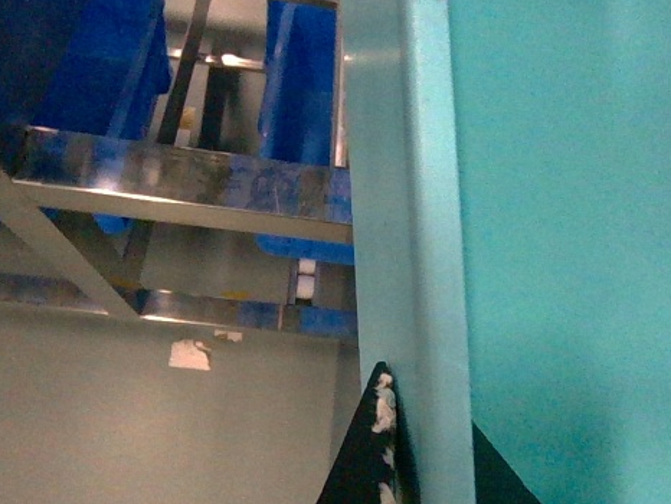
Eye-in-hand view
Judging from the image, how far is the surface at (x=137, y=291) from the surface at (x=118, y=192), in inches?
Around 15.5 inches.
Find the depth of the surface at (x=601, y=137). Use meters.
Looks like 0.165 meters.
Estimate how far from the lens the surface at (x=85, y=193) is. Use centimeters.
It's about 33.9 centimeters away.
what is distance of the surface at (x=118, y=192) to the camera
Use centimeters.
It's 33.7 centimeters away.
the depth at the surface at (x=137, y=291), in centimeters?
Roughly 70.4 centimeters from the viewpoint.
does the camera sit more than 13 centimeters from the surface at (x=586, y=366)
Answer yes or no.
yes
